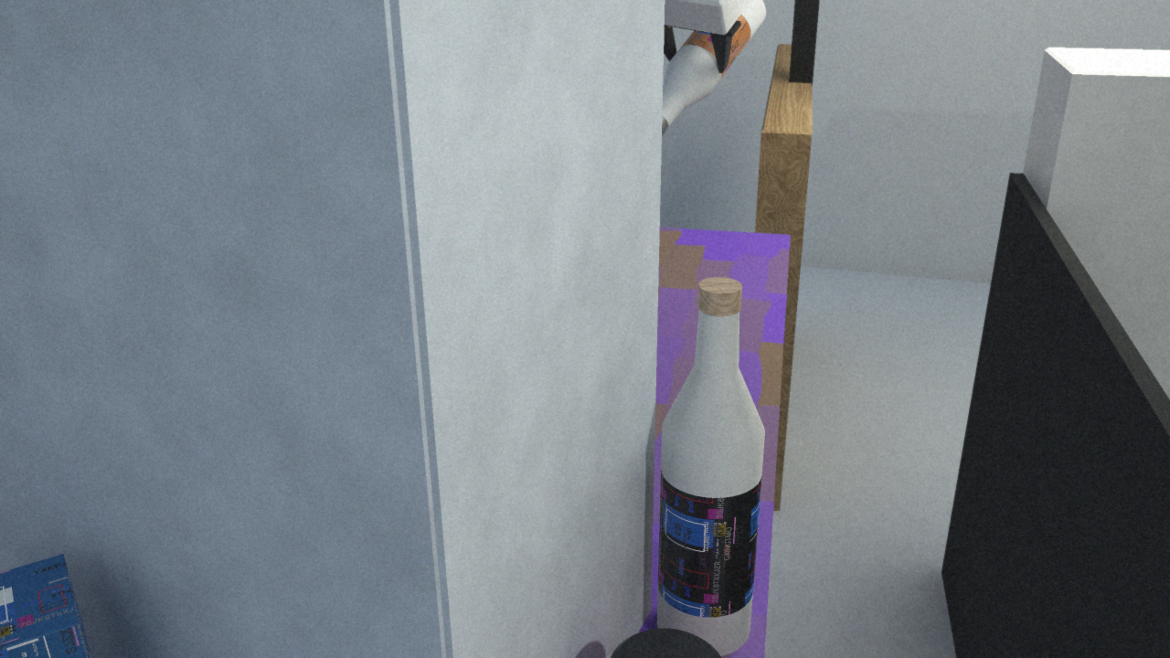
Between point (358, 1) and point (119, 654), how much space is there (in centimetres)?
46.7

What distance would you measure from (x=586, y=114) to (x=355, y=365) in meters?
0.20

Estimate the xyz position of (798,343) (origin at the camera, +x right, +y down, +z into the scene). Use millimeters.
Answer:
(586, 39, 2805)

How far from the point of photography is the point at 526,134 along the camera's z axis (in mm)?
501

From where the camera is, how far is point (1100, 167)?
1405mm

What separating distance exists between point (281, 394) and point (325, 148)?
5.20 inches

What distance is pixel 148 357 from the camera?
52.0cm

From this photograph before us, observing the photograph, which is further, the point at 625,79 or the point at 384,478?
the point at 625,79

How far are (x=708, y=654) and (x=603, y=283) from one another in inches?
9.70

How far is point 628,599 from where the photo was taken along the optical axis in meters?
0.79

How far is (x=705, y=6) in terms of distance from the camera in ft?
3.59

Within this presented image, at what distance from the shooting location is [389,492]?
0.49m

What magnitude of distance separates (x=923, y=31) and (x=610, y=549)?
102.60 inches

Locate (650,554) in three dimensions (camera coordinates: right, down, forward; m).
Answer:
(0.053, 0.182, 0.826)

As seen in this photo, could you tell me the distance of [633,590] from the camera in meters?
0.80

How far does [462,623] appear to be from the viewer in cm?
52.4

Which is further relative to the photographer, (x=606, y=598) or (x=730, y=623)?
(x=730, y=623)

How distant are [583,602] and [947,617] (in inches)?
51.85

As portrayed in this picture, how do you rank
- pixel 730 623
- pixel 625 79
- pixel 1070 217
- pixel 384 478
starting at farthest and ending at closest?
1. pixel 1070 217
2. pixel 730 623
3. pixel 625 79
4. pixel 384 478

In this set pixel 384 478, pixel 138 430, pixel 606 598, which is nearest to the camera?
pixel 384 478

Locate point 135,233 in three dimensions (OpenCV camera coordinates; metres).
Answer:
(-0.214, -0.046, 0.488)

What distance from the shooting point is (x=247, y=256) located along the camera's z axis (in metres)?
0.46
